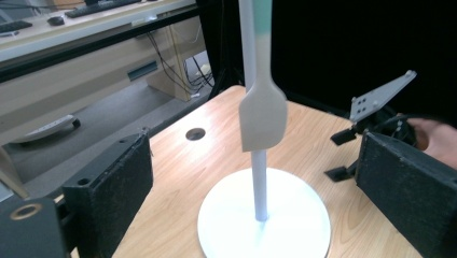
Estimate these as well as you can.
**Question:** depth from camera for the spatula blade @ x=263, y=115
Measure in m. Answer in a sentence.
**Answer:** The spatula blade @ x=263, y=115 is at a depth of 0.222 m.

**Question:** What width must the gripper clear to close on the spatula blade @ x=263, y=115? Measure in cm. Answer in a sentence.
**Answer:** For the spatula blade @ x=263, y=115, the width is 4.5 cm.

